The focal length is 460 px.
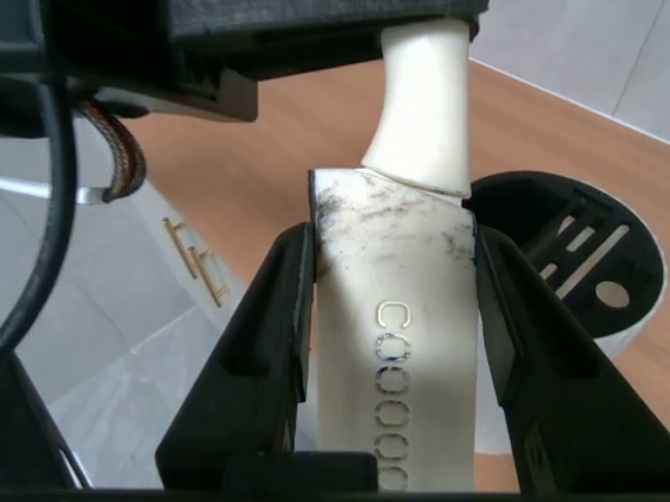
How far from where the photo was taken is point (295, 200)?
2.150 feet

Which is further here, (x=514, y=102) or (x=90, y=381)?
(x=90, y=381)

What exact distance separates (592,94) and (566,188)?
47.5 cm

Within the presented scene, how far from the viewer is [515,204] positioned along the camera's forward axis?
1.079ft

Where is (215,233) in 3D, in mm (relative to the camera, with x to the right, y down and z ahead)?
(-159, -23, 624)

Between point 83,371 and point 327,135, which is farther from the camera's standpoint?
point 83,371

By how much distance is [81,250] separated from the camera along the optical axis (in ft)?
3.526

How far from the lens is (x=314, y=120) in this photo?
2.586 ft

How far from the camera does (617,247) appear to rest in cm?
29.8

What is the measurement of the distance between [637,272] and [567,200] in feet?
0.226

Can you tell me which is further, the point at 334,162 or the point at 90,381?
the point at 90,381

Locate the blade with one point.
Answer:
[397,321]

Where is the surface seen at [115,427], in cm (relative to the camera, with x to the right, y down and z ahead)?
(-60.7, 49.1, 129.4)

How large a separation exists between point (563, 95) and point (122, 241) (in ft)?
3.281

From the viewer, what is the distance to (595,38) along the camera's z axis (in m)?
0.639

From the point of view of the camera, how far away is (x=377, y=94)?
0.825 m

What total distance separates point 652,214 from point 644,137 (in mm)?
154

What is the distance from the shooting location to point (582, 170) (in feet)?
2.088
